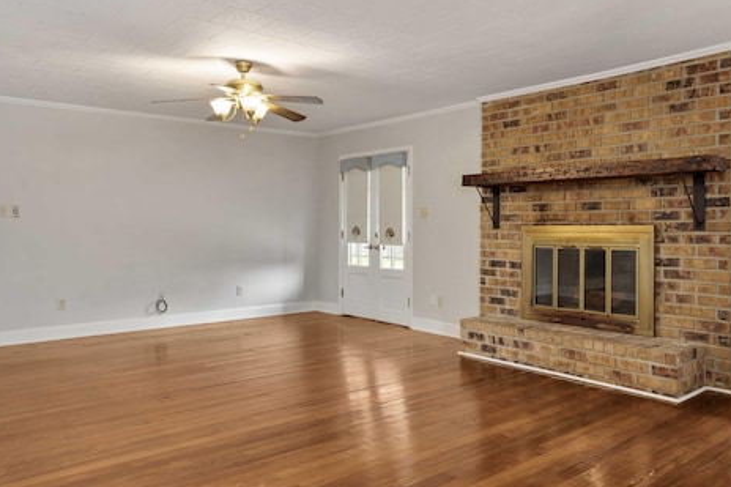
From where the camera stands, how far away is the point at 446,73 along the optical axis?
496 cm

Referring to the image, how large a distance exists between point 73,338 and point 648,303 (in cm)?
551

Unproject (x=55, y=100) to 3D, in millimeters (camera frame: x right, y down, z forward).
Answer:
(-3133, -1454, 6016)

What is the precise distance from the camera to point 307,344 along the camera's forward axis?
19.8 ft

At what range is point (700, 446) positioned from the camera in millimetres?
3270

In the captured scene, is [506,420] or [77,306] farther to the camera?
[77,306]

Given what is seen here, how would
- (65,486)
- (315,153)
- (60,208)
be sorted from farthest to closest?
(315,153)
(60,208)
(65,486)

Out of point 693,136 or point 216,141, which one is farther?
point 216,141

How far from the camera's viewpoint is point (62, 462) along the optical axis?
3.03m

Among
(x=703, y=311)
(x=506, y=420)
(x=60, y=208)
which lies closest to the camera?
(x=506, y=420)

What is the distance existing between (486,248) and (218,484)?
382cm

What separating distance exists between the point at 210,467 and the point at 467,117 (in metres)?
4.42

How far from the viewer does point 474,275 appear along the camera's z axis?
6178 mm

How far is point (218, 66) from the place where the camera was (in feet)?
15.4

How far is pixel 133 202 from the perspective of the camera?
22.1 feet

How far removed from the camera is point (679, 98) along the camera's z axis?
176 inches

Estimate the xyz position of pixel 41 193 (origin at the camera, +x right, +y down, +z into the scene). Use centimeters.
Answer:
(-333, -52, 614)

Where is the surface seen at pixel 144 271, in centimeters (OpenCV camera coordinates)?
(-252, 32, 685)

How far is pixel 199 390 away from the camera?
439 cm

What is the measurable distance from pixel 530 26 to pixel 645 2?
26.5 inches

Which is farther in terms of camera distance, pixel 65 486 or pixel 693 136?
pixel 693 136

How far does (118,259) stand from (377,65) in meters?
3.79

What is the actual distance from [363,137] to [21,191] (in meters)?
3.85
